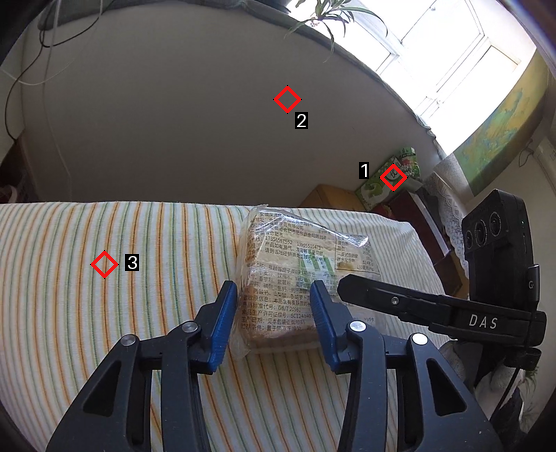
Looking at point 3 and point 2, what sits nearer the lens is point 3.
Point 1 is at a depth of seven hundred thirty millimetres.
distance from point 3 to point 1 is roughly eight hundred eighty-four millimetres
